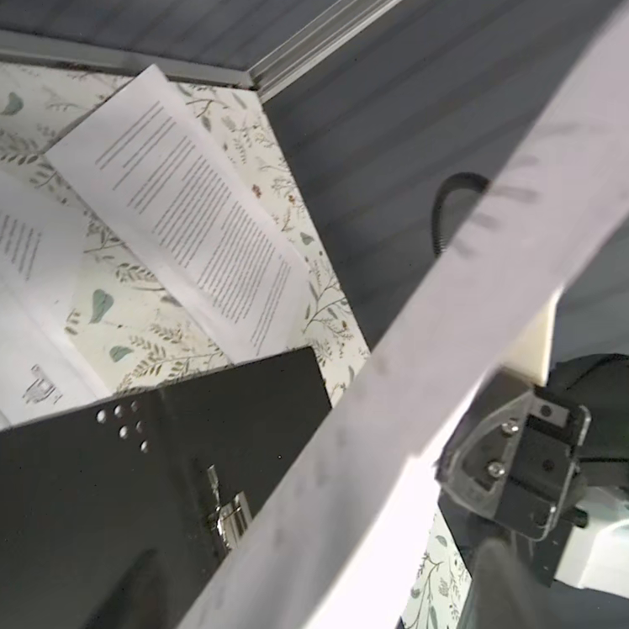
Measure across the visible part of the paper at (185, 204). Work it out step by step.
Physical size ≈ 30.0 cm
Edge pixels: (97, 108), (295, 326)
Size in the image = √((295 − 97)² + (326 − 108)²) = 294 px
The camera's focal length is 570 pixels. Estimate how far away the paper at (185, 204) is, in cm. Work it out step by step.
Distance = focal length × physical size / size in the image = 570 × 30.0 / 294 = 58.2 cm
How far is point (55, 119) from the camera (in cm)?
48.7
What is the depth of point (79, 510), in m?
0.38
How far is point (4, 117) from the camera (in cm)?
44.5
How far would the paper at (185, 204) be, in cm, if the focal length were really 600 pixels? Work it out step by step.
Distance = focal length × physical size / size in the image = 600 × 30.0 / 294 = 61.2 cm
